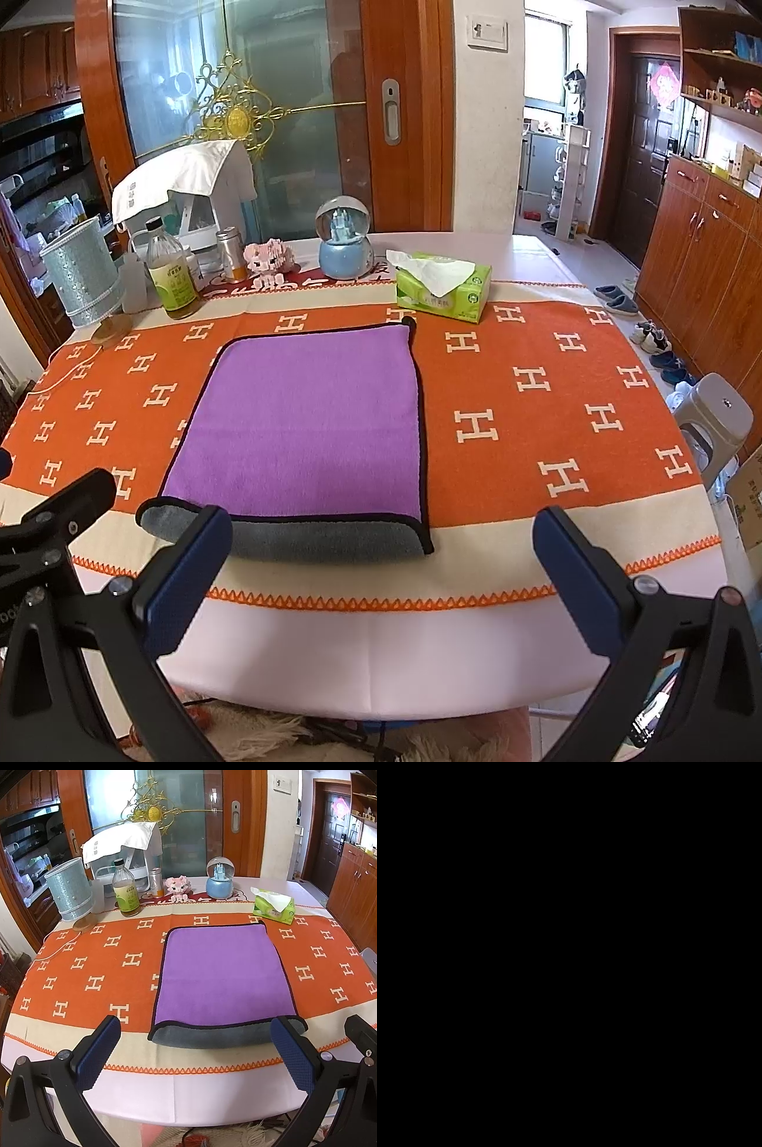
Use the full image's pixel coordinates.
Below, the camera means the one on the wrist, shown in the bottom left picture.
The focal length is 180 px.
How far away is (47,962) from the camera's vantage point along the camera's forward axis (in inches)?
18.30

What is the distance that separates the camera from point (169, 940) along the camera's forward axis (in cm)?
47.4

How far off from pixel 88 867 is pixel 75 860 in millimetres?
245

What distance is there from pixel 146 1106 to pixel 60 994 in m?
0.35

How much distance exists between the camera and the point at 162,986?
0.38 m

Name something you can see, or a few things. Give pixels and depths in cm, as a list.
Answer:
- pink toy (178,886): 60.0 cm
- snow globe (218,879): 58.3 cm
- blue lamp shade (69,891): 42.5 cm
- green tissue box (274,906): 46.6 cm
- bottle (126,891): 50.9 cm
- can (156,883): 61.8 cm

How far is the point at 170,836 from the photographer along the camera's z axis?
68.2 centimetres

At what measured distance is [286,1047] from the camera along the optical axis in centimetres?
8.3

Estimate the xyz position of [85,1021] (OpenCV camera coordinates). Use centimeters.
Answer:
(-22.9, 13.7, 32.9)

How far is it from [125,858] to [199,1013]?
644 mm

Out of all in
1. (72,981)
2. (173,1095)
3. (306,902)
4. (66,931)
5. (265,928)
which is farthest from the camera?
(306,902)

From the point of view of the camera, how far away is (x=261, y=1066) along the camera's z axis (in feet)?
0.83

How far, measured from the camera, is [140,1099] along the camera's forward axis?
0.23m

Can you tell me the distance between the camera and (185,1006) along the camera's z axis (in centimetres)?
34.5

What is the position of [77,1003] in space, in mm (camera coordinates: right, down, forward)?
(-268, 106, 361)

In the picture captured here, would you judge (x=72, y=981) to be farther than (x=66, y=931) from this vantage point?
No

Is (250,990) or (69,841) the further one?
(69,841)

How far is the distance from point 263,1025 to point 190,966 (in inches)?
8.18
